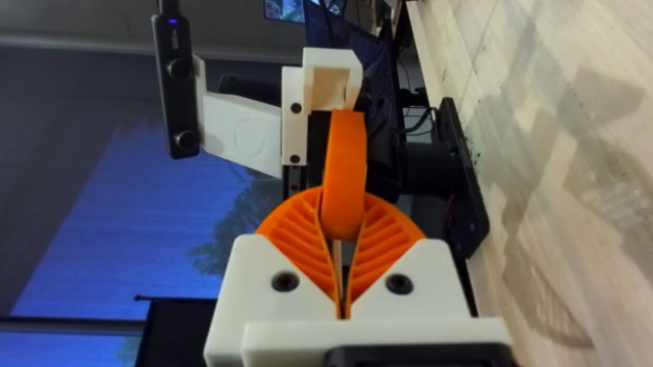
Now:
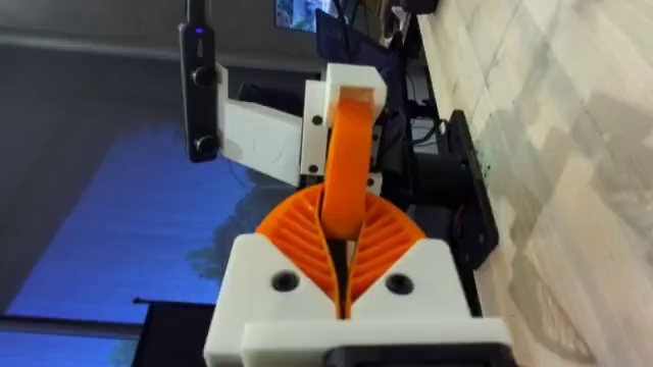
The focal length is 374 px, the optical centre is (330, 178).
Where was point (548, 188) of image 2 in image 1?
[536, 173]
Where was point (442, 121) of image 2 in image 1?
[432, 109]
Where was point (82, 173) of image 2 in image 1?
[78, 174]
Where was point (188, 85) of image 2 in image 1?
[164, 78]
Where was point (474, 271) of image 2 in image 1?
[467, 260]
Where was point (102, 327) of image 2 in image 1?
[105, 326]
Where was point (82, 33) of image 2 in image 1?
[71, 31]
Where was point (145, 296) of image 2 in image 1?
[146, 293]
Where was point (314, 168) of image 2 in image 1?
[296, 158]
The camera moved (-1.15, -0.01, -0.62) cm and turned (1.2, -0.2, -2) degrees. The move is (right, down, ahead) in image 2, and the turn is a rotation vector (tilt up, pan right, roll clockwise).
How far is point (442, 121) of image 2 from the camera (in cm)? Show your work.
Match in image 1: (432, 109)
Lens distortion: small
Corrected for the turn = (432, 109) rotated by (-1.2, 0.2, 2) degrees = (435, 121)
Shift in x = 435 - 442 = -7 px, too small to triangulate
Depth by eye ≈ 52.0 cm
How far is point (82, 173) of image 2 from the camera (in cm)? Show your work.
Match in image 1: (78, 174)
Lens distortion: small
Corrected for the turn = (78, 174) rotated by (-1.2, 0.2, 2) degrees = (80, 173)
Shift in x = 80 - 82 = -2 px, too small to triangulate
Depth by eye ≈ 248.7 cm
